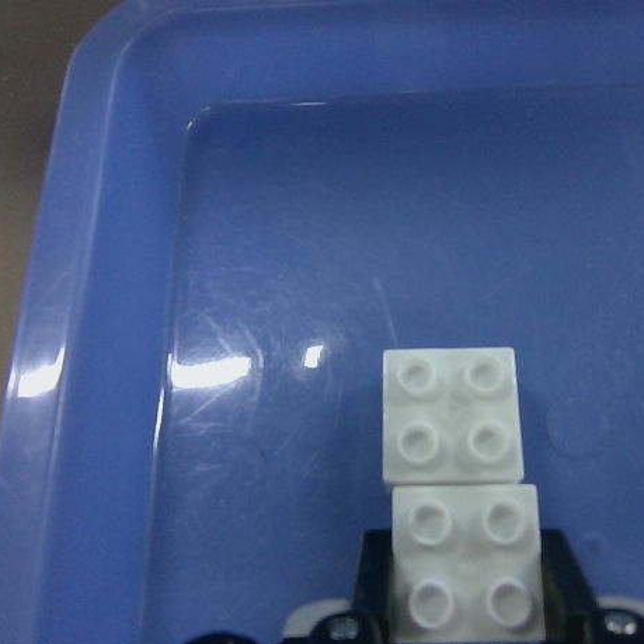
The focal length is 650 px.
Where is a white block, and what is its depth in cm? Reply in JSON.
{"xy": [466, 540], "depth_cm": 13.7}
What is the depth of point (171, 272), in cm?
18.9
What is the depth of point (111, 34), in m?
0.186
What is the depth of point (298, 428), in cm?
17.1
